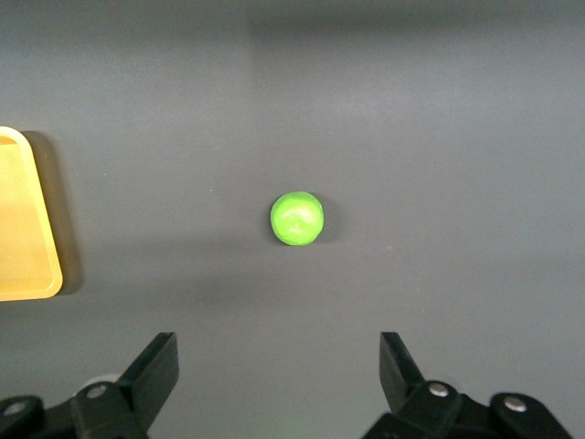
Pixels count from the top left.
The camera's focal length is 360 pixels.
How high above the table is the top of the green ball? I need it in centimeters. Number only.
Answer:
6.9
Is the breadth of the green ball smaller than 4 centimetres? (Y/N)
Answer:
N
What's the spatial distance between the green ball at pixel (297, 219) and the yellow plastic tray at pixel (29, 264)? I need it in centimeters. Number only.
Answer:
45.5
